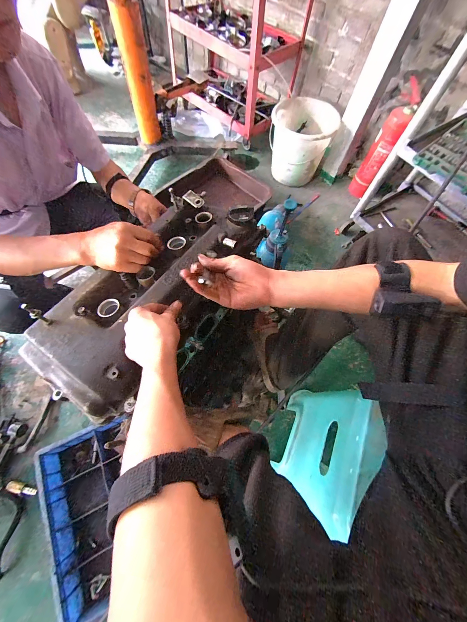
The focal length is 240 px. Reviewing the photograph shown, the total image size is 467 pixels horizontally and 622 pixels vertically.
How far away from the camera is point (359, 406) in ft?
1.692

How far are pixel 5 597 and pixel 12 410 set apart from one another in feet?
1.622

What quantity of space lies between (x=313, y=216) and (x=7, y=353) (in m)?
1.555

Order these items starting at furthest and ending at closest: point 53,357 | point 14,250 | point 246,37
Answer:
point 246,37
point 14,250
point 53,357

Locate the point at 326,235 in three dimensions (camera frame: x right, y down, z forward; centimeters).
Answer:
(50.3, -41.0, 129.9)

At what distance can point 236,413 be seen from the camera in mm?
853

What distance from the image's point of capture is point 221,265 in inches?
14.03

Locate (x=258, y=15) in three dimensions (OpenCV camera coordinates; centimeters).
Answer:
(10.9, -128.6, 104.2)

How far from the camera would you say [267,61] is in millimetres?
1214

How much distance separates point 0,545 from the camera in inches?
27.36

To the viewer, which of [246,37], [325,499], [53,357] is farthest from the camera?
[246,37]

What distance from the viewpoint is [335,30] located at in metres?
1.251

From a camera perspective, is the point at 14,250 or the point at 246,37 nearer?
the point at 14,250

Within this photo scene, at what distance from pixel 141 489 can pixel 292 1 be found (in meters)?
2.123

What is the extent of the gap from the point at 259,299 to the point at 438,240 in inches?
55.66

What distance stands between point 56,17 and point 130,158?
0.811 metres

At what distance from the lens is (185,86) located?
131.9 centimetres

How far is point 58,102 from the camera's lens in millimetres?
560

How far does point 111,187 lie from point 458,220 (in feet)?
5.345

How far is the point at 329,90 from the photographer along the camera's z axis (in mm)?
1415

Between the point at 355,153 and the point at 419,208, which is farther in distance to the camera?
the point at 355,153

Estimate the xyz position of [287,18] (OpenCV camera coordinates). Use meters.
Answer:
(0.302, -1.635, 1.340)
